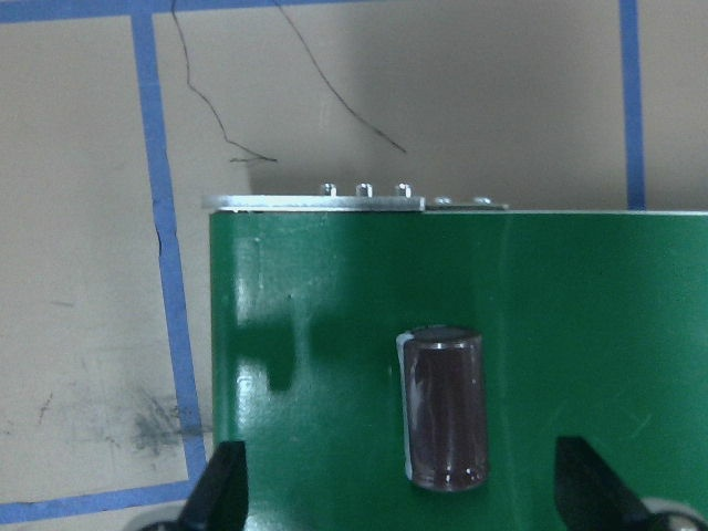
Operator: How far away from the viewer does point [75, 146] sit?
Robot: Approx. 24.5 centimetres.
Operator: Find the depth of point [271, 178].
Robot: Approx. 25.5 centimetres.
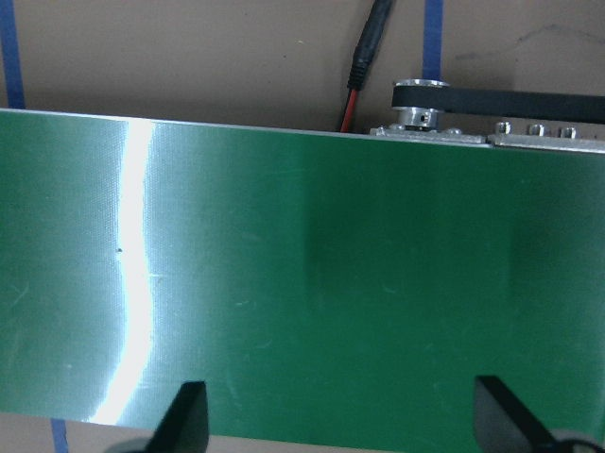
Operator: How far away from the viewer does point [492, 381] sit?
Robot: Approx. 13.8 centimetres.
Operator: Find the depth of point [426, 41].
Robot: Approx. 24.4 centimetres.
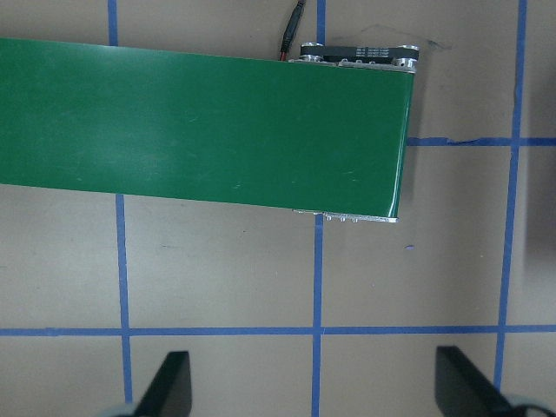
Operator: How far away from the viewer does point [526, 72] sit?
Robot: Approx. 48.1 centimetres.
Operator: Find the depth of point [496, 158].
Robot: Approx. 49.4 centimetres.
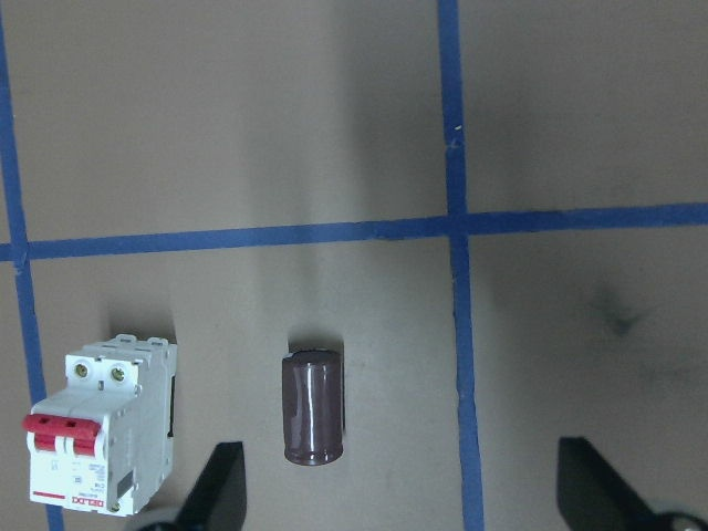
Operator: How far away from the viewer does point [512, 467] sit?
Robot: Approx. 26.8 centimetres.
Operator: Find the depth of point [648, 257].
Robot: Approx. 25.2 centimetres.
